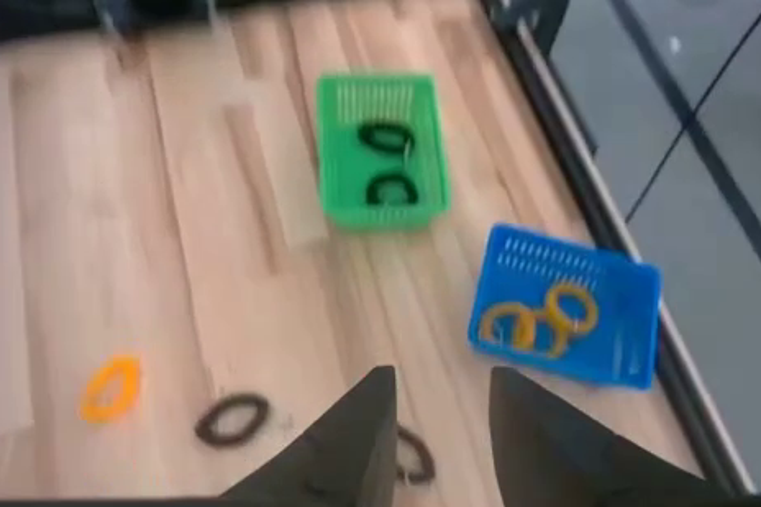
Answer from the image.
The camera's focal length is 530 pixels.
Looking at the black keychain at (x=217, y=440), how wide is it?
54 mm
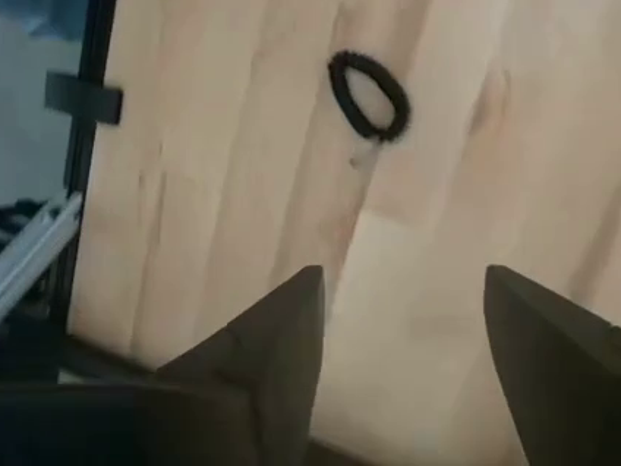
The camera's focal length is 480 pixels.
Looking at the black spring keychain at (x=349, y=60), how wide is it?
35 mm
